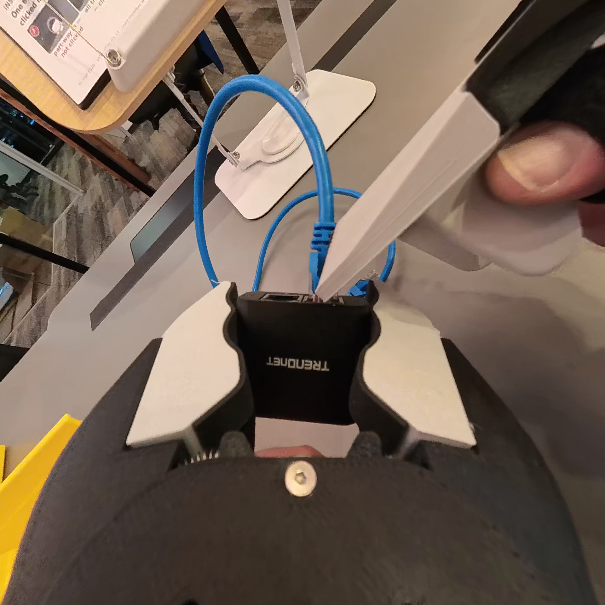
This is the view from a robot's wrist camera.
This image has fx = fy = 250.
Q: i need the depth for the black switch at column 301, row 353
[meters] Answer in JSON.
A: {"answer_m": 0.100}
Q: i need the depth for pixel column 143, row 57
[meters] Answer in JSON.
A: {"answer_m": 0.206}
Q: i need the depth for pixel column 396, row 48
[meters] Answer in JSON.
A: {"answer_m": 0.316}
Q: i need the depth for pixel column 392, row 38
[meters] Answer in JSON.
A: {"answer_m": 0.326}
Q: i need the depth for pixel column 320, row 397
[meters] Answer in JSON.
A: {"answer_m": 0.102}
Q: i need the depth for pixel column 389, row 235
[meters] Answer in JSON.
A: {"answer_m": 0.076}
